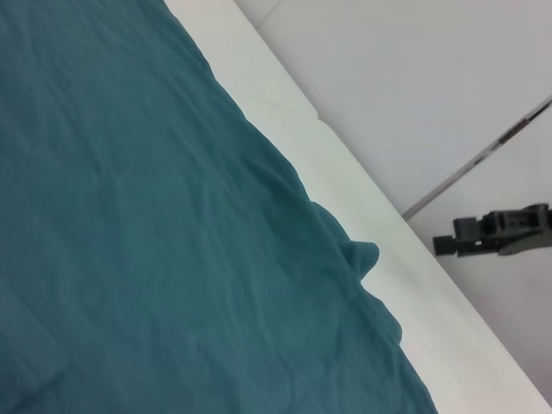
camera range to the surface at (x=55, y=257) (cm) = 28.8
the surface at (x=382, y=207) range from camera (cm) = 79.8
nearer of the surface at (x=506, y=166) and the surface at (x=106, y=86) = surface at (x=106, y=86)
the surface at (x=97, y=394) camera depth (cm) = 25.2
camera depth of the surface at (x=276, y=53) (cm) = 93.5
